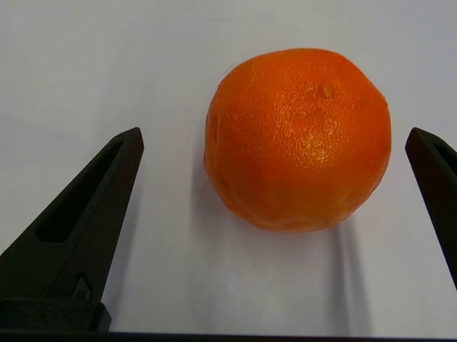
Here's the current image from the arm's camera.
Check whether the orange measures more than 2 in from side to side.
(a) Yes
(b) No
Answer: a
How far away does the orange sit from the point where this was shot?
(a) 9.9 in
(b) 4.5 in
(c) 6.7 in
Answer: b
